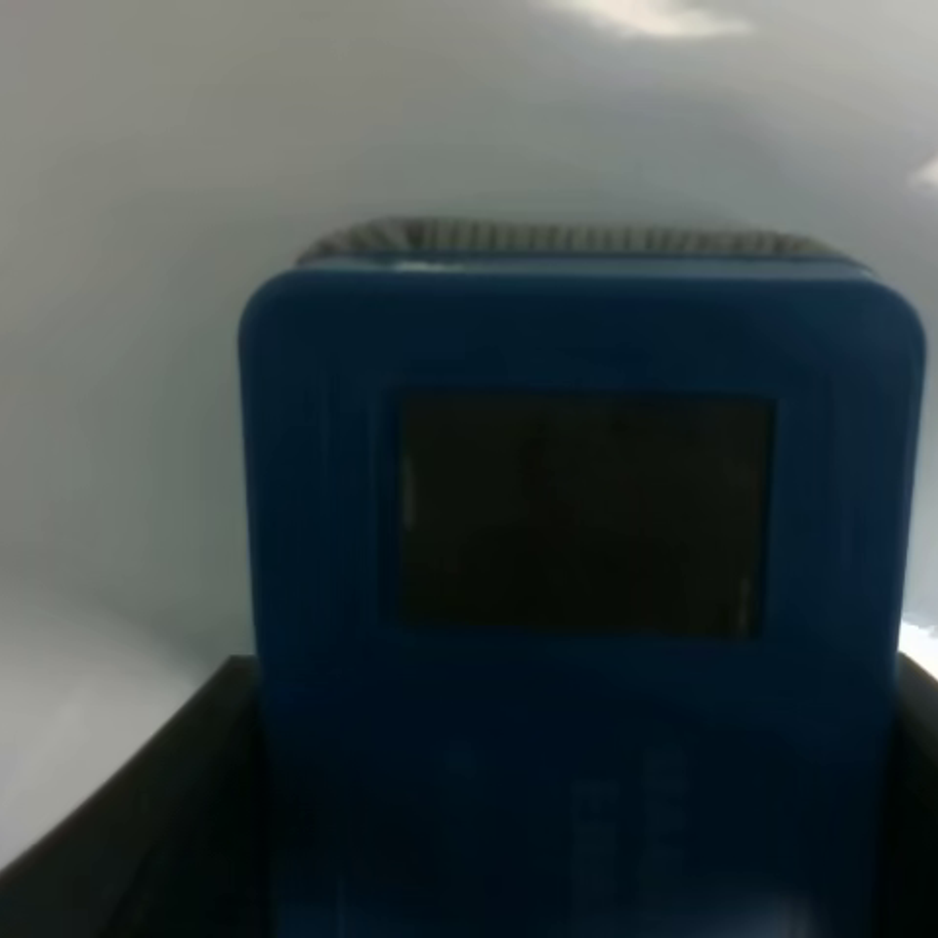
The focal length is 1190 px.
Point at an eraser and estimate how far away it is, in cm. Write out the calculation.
Position in the image: (577, 491)
Edges: (255, 595), (899, 595)
Size in pixels = 899 - 255 = 644 px
Physical size ~ 5.2 cm
Distance = focal length * physical size / size in pixels = 1190 * 5.2 / 644 = 9.6 cm
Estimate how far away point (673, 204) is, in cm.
11.7
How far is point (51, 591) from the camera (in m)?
0.125
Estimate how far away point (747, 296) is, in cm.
9.1
